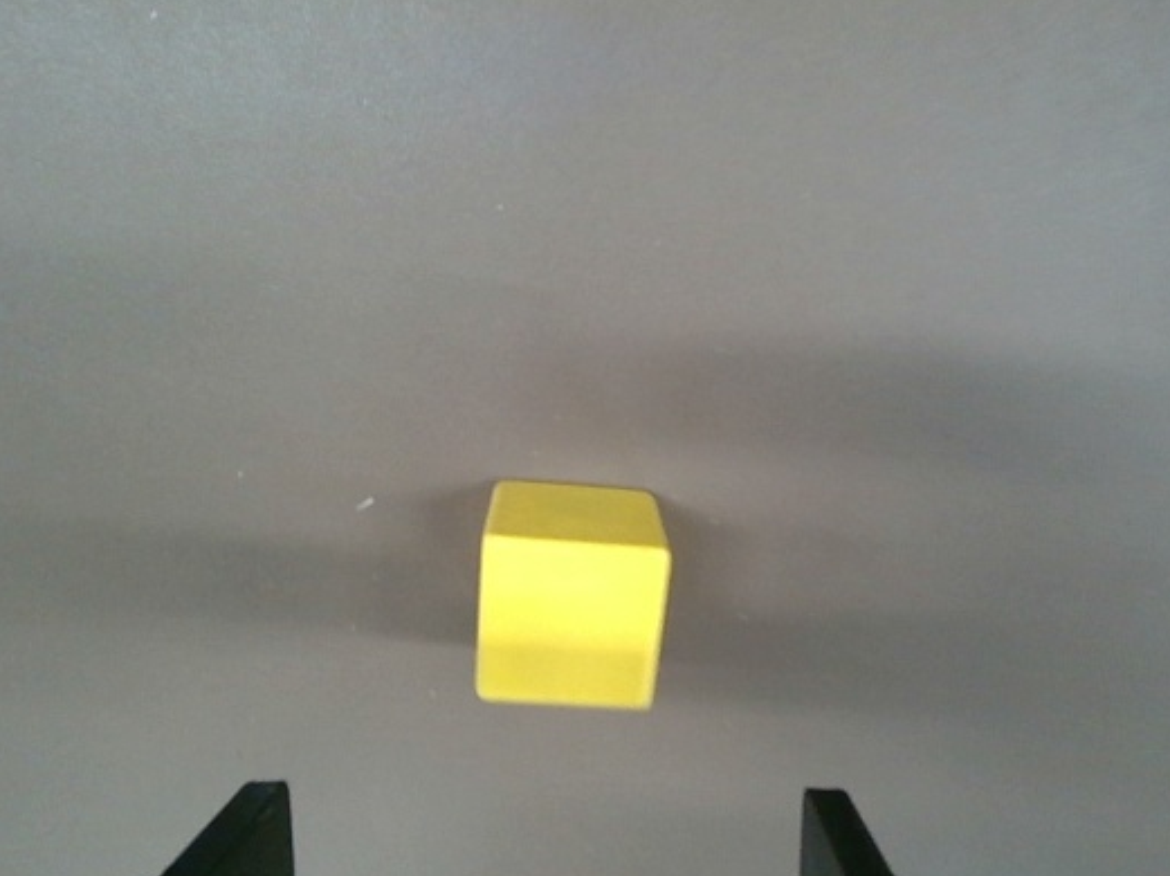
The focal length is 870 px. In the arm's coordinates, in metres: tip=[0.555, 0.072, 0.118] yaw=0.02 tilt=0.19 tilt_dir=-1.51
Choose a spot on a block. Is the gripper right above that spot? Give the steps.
Block: at (573, 594)
Going straight down, the gripper lands at: (566, 636)
Error right in the picture ≈ 0.002 m
Error up in the picture ≈ 0.013 m
Picture right, in the arm's axes = (cos(yaw), sin(yaw)) = (cos(0.02), sin(0.02)) = (1.000, 0.020)
Picture up, in the arm's axes = (-sin(yaw), cos(yaw)) = (-0.020, 1.000)
Move = error right × picture right + error up × picture up = 0.002 × (1.000, 0.020) + 0.013 × (-0.020, 1.000) = (0.002, 0.013) m
New position = tip + move = (0.555, 0.072) + (0.002, 0.013) = (0.557, 0.085) m
Distance to move = √(0.002² + 0.013²) = 0.013 m
Lined up (within 0.02 m)? 0.013 < 0.02, so yes
